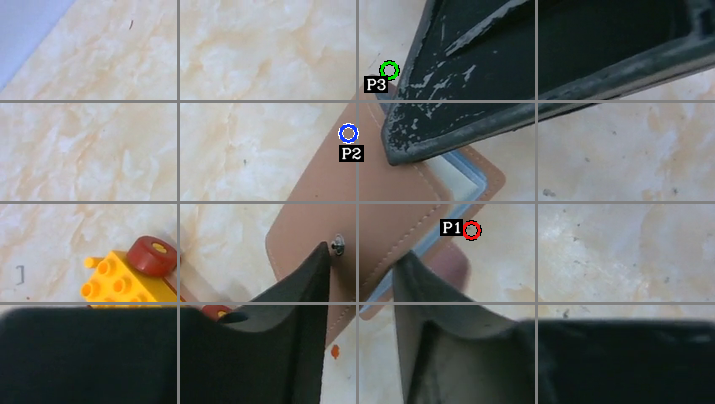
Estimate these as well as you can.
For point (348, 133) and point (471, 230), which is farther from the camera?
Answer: Point (471, 230).
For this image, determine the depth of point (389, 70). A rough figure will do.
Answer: Roughly 22 centimeters.
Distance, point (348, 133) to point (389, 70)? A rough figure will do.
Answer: Roughly 10 centimeters.
